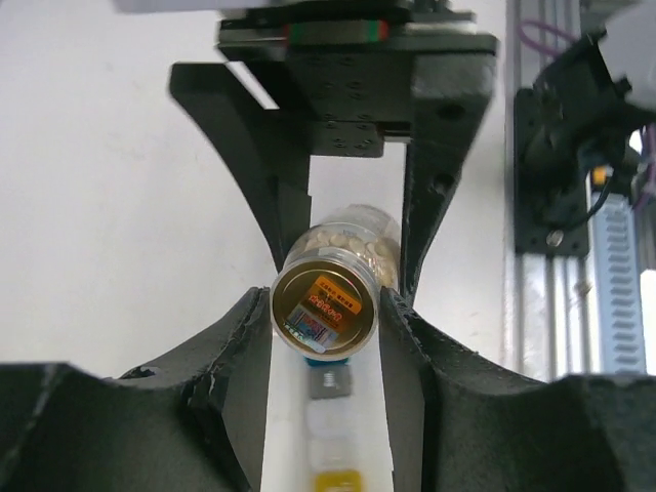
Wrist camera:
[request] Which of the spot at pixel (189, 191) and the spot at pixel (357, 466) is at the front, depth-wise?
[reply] The spot at pixel (357, 466).
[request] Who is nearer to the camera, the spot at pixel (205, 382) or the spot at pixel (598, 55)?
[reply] The spot at pixel (205, 382).
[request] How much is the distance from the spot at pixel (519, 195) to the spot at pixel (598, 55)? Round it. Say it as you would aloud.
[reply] Fifteen centimetres.
